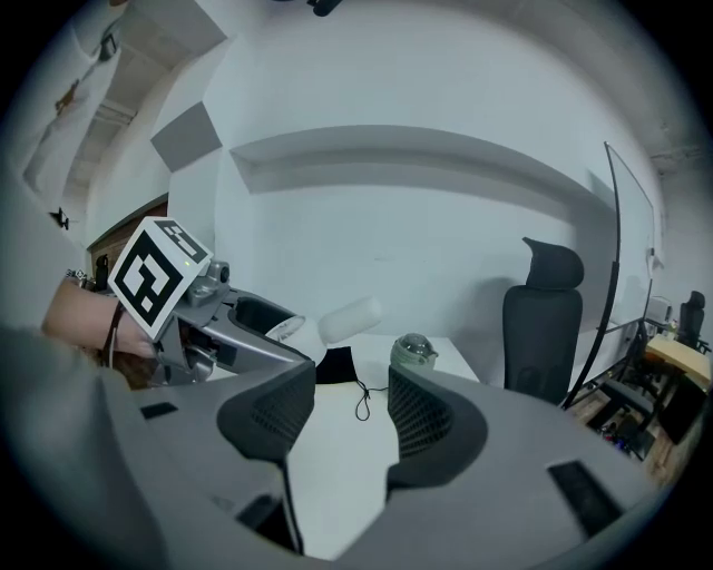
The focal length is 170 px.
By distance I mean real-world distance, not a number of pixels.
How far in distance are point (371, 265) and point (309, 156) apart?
514 mm

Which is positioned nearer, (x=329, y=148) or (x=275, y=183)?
(x=329, y=148)

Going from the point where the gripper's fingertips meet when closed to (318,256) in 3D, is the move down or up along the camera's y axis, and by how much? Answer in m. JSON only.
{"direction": "up", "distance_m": 0.149}

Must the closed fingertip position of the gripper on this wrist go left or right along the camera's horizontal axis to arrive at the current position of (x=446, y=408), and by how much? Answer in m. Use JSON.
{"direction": "right", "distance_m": 0.045}

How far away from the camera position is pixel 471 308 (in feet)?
2.059

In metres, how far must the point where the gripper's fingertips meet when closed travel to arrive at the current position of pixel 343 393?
0.306

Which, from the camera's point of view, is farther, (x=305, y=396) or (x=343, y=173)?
(x=343, y=173)

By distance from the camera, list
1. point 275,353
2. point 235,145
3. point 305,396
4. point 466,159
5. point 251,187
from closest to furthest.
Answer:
1. point 305,396
2. point 275,353
3. point 235,145
4. point 466,159
5. point 251,187

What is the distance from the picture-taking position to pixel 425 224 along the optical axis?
58.9cm

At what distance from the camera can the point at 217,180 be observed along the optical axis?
1.479 ft

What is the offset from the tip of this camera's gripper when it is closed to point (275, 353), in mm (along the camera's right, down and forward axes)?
(-56, 4, 12)

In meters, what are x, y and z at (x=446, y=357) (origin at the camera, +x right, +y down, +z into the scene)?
(0.283, 0.241, 0.459)

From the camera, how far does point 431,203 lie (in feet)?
1.874

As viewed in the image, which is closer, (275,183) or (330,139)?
(330,139)

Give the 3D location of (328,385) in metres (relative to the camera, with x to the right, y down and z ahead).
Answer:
(-0.064, 0.249, 0.356)

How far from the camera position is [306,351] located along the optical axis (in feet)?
0.503

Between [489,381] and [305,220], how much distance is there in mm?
1209

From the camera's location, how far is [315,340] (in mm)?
161

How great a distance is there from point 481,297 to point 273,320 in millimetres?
764

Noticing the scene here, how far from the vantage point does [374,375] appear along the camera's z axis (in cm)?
39.6

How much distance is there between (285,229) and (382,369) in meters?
0.618

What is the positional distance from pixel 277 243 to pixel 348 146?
47.4 centimetres

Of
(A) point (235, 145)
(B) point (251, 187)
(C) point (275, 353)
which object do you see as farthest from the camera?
(B) point (251, 187)

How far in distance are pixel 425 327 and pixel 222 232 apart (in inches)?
34.80

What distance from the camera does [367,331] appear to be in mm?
684

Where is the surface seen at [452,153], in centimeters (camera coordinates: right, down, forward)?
(36.8, -48.3, 49.1)

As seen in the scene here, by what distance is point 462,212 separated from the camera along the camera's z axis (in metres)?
0.563
